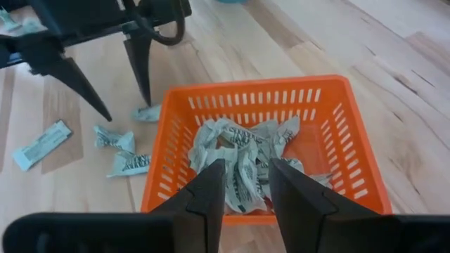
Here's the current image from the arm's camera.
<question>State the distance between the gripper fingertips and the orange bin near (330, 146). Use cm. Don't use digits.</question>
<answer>twelve centimetres</answer>
